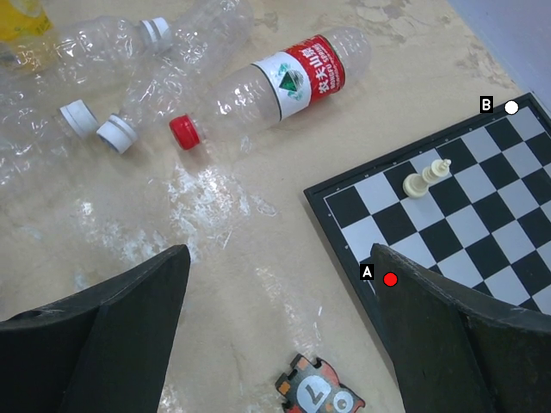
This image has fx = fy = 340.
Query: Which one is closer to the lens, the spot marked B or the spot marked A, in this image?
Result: The spot marked A
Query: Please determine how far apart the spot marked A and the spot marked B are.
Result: Approximately 392 millimeters
